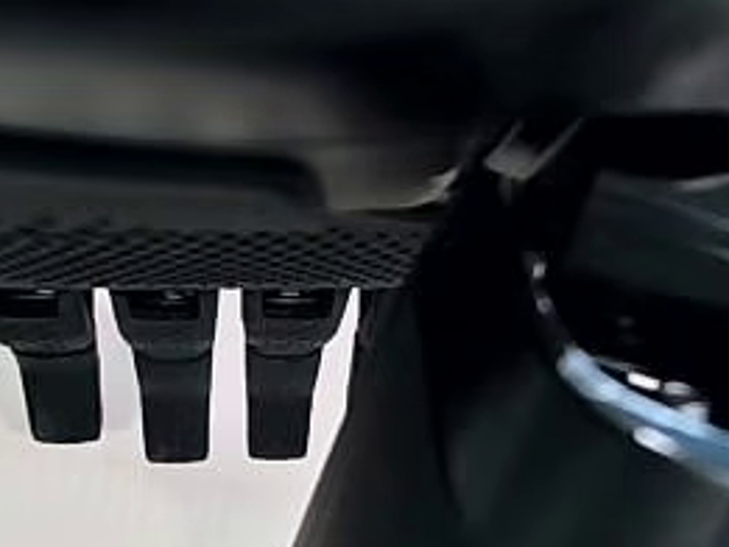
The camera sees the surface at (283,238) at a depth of 80 millimetres.
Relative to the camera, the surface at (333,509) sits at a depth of 75 millimetres.
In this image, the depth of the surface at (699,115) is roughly 65 millimetres.
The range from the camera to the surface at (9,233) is 70 millimetres.
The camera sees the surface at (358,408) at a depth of 75 millimetres.
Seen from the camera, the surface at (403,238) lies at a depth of 81 millimetres.
